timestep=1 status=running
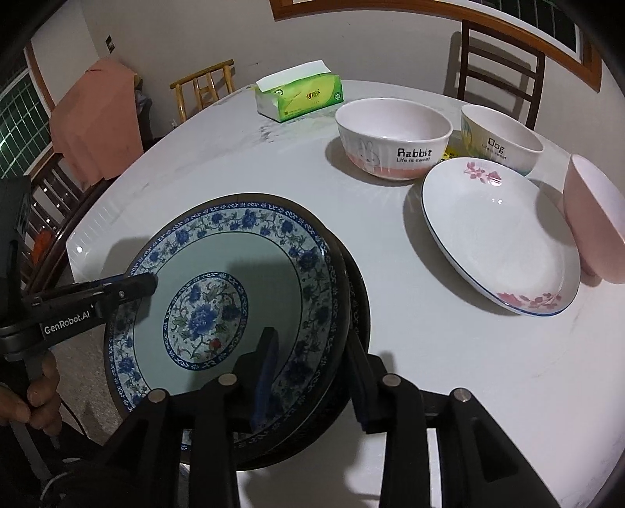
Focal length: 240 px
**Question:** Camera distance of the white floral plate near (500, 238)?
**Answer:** 165 millimeters

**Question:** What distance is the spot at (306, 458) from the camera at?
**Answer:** 112 millimeters

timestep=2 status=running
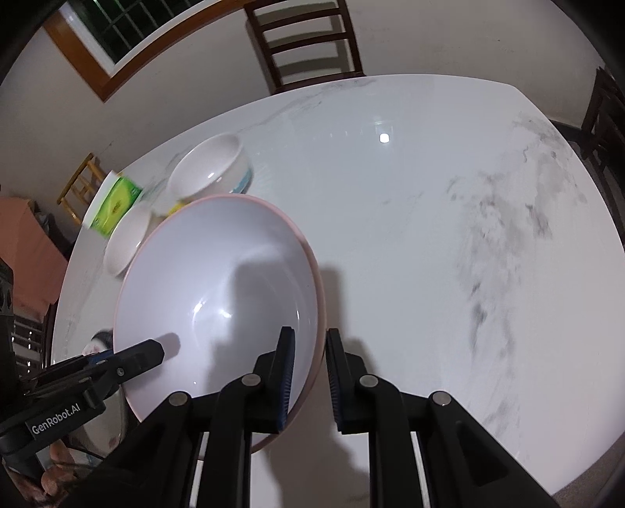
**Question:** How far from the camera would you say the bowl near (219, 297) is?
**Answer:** 183 millimeters

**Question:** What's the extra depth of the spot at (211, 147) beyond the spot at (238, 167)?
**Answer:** 39 millimeters

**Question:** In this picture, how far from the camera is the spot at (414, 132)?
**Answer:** 264 millimeters

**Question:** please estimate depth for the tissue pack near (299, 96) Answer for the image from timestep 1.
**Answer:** 310 millimeters

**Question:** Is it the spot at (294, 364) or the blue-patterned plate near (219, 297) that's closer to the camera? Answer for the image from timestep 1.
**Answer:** The spot at (294, 364)

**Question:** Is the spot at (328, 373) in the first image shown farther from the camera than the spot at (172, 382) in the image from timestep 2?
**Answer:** No

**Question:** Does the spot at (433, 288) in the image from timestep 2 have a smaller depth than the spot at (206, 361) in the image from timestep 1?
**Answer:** No

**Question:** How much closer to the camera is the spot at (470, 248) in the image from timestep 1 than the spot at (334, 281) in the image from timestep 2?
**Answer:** 49 millimeters

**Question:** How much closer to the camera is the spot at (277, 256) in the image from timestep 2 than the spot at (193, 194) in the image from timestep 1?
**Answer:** 110 millimeters

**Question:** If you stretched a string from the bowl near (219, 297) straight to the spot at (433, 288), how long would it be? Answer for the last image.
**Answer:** 179 millimeters

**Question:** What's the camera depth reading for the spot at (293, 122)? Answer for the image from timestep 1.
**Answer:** 334 millimeters

